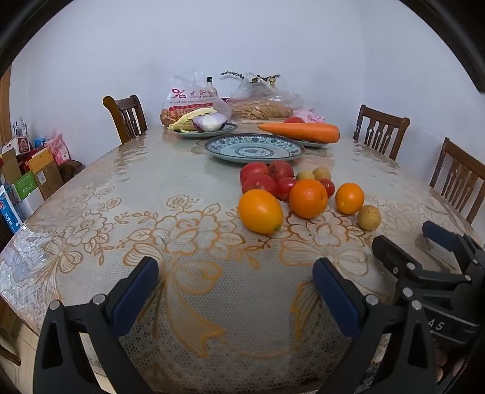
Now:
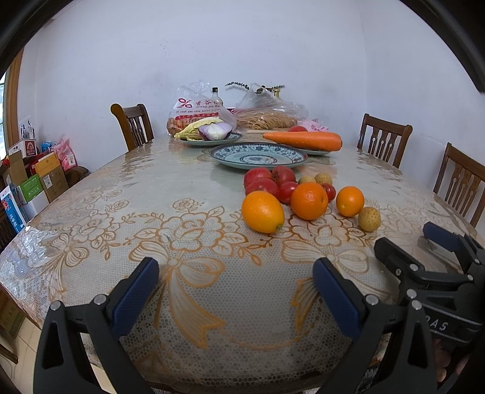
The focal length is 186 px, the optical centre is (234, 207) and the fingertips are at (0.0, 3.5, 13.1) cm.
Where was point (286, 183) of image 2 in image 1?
[284, 178]
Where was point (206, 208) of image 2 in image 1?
[201, 206]
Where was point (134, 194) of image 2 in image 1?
[127, 191]
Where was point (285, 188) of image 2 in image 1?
[283, 184]
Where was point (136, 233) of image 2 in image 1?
[129, 234]
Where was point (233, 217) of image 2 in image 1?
[229, 215]
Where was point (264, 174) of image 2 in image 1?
[261, 169]
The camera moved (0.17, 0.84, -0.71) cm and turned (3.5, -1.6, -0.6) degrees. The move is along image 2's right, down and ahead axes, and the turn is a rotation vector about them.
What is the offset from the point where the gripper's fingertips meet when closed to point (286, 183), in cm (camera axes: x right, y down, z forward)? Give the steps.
Same point in image 1: (284, 178)
Lens distortion: small
With the camera's turn undone = (284, 178) rotated by (-3.5, 1.6, 0.6) degrees = (289, 190)
Shift in y = 190 − 183 = 7 px, too small to triangulate
Depth ≈ 18.9 cm
Right of the camera = (x − centre x) × depth / focal length = (286 − 234) × 18.9 / 186 = 5.3 cm
Down from the camera = (y − centre y) × depth / focal length = (183 − 207) × 18.9 / 186 = -2.4 cm
From the fingertips = (right, down, depth) − fingertips = (5.3, -2.4, 18.9) − (0.0, 3.5, 13.1) = (5.3, -5.9, 5.8) cm
Between the fingers? no
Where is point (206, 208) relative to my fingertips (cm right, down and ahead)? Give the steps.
Same point in image 1: (201, 206)
Lens distortion: small
With the camera's turn undone = (201, 206) rotated by (-3.5, 1.6, 0.6) degrees = (206, 217)
Shift in y = 217 − 208 = 9 px, too small to triangulate
Depth ≈ 18.9 cm
Right of the camera = (x − centre x) × depth / focal length = (206 − 234) × 18.9 / 186 = -2.8 cm
Down from the camera = (y − centre y) × depth / focal length = (208 − 207) × 18.9 / 186 = 0.1 cm
From the fingertips = (right, down, depth) − fingertips = (-2.8, 0.1, 18.9) − (0.0, 3.5, 13.1) = (-2.8, -3.4, 5.8) cm
Between the fingers? no
